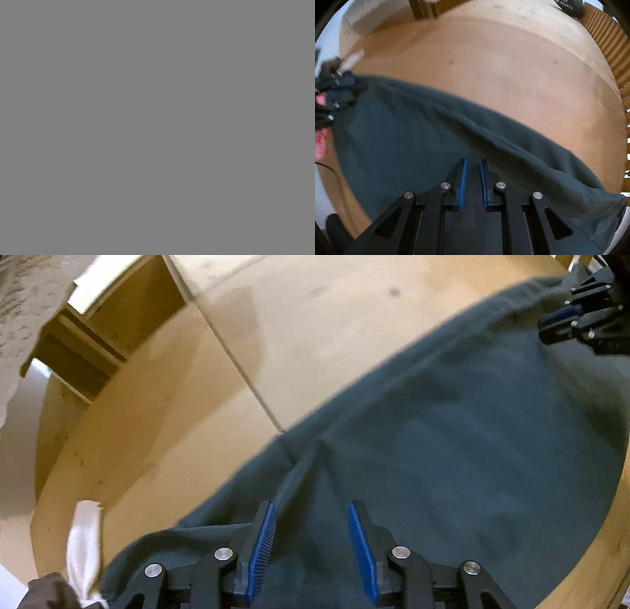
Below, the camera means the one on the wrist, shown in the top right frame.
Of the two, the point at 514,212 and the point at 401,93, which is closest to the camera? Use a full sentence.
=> Comparing how far the point at 514,212 and the point at 401,93 are from the camera, the nearer is the point at 514,212.
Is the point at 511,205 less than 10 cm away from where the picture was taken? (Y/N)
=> Y
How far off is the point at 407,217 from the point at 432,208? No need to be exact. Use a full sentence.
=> The real-world distance between the point at 432,208 and the point at 407,217 is approximately 2 cm.
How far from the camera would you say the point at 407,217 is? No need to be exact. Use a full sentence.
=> The distance between the lens and the point at 407,217 is 5 cm.
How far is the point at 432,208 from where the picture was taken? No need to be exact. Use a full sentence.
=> The camera sees the point at 432,208 at a depth of 6 cm.
